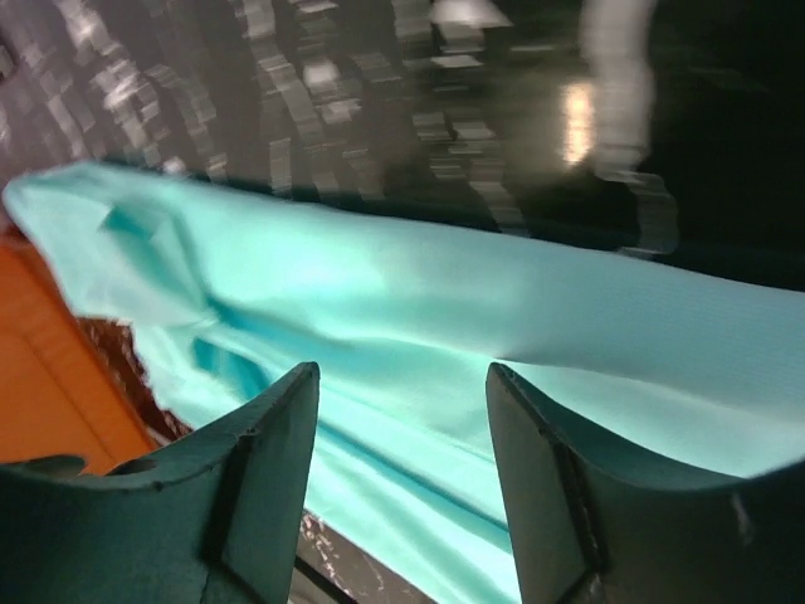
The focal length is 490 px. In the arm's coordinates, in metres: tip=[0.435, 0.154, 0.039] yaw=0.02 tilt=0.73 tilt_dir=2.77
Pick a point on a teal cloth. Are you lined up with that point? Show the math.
Teal cloth: at (235, 286)
Where the gripper would land if lowered straight down: (443, 336)
Offset right in the image ≈ -0.126 m
Offset up in the image ≈ -0.029 m (as if seen from straight overhead; perspective puts the point's pixel above the landing spot)
Image right, in the arm's axes = (cos(yaw), sin(yaw)) = (cos(0.02), sin(0.02)) = (1.000, 0.020)
Image up, in the arm's axes = (-sin(yaw), cos(yaw)) = (-0.020, 1.000)
Move = offset right · image right + offset up · image up = -0.126 · (1.000, 0.020) + (-0.029) · (-0.020, 1.000) = (-0.125, -0.032) m
Goal = tip + move = (0.435, 0.154) + (-0.125, -0.032) = (0.310, 0.122) m
Distance to move = √((-0.125)² + (-0.032)²) = 0.129 m
Lined up (within 0.02 m)? 0.129 ≥ 0.02, so no
